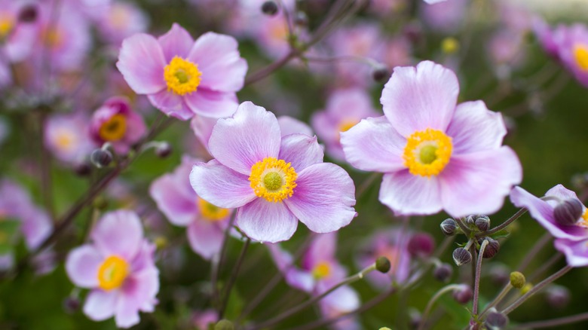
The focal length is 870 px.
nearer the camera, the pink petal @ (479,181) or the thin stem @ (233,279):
the pink petal
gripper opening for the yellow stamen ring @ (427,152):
18mm
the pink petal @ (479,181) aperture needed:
29mm
